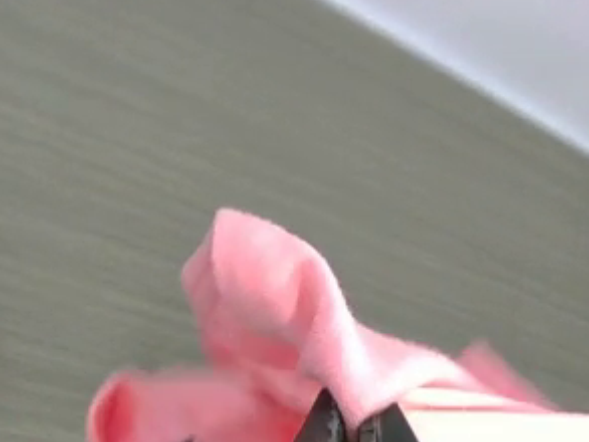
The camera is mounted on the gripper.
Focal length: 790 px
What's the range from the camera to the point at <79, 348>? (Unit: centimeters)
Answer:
49.2cm.
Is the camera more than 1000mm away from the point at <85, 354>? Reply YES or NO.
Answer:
NO
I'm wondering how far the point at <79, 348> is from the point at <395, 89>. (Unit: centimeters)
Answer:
Somewhere around 37.3cm.
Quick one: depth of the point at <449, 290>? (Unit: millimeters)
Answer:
It's about 659mm away.
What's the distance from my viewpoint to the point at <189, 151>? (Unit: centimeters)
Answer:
It's about 58.7cm away.
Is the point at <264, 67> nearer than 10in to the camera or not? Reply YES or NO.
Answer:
NO
